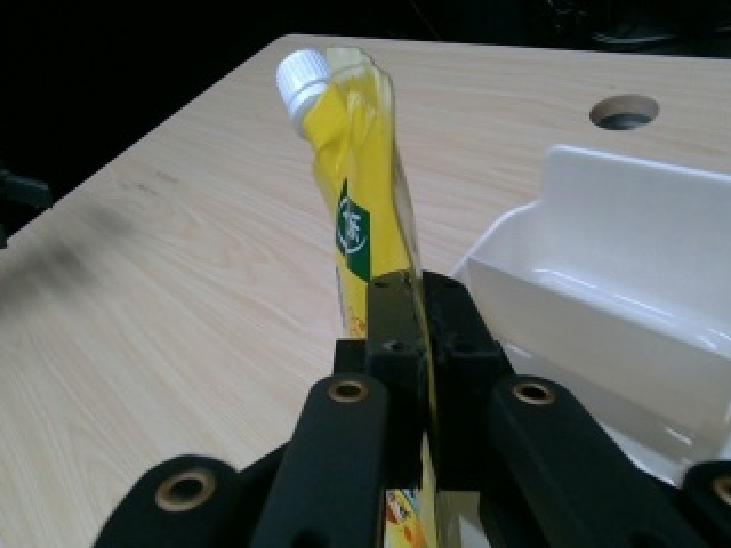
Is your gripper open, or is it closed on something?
Closed on something

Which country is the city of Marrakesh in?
Morocco

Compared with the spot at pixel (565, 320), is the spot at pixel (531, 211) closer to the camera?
No.

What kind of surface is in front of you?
It is a light tabletop with a wood-grain look.

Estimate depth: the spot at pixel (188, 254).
~17.9 inches.

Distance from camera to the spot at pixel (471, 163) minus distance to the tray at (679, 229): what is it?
~7.1 inches.

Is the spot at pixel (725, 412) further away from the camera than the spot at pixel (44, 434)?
No.

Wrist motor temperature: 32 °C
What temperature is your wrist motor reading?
My wrist motor is reading 32 °C.

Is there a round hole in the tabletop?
Yes, there is

